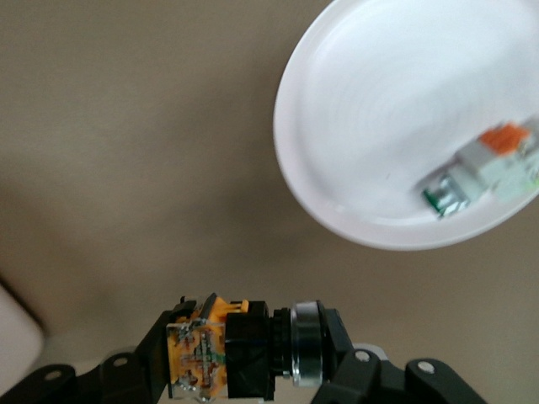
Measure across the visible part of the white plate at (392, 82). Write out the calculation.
Physical span ~ 14.5 cm
Edges: (274, 124), (494, 124)
Span in the image = 494 - 274 = 220 px
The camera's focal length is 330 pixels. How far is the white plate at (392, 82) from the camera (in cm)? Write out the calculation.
Distance = focal length * physical span / span in the image = 330 * 14.5 / 220 = 21.8 cm
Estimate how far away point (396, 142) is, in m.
0.228
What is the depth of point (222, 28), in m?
0.214
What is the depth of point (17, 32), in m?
0.236
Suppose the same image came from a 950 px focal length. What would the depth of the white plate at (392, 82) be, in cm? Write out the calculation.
Distance = focal length * physical span / span in the image = 950 * 14.5 / 220 = 62.6 cm
